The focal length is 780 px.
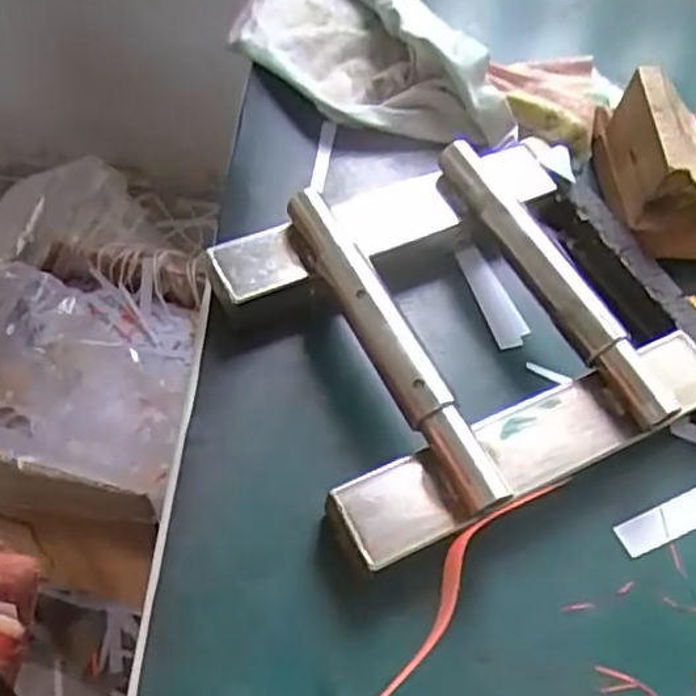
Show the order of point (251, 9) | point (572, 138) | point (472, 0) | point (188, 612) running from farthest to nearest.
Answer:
point (472, 0)
point (251, 9)
point (572, 138)
point (188, 612)

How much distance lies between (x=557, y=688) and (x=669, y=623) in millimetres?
57

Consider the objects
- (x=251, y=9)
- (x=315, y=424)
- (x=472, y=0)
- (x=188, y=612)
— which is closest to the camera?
(x=188, y=612)

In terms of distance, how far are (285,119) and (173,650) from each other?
1.015 feet

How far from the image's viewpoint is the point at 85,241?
0.957 meters

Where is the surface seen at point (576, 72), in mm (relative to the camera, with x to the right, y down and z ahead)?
(157, -190, 544)

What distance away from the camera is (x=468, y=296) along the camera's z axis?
0.433 m

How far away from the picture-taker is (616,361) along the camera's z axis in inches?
14.42

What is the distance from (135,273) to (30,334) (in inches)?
8.10

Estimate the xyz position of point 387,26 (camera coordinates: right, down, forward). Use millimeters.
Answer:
(27, -222, 540)

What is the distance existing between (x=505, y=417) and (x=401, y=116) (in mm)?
217

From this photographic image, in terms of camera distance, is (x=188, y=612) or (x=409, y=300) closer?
(x=188, y=612)

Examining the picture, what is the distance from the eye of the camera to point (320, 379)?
0.391 m

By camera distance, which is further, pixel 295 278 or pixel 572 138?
pixel 572 138

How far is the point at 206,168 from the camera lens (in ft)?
3.977

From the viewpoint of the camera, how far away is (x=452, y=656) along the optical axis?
12.57 inches

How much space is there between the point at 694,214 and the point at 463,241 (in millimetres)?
126

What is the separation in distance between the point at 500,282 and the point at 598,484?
12.6cm

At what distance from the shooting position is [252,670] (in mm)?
314

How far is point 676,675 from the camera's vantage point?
32.9 centimetres

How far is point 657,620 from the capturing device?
1.105ft

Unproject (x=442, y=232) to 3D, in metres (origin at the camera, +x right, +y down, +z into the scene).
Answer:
(0.051, -0.062, 0.423)

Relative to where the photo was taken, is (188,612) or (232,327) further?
(232,327)
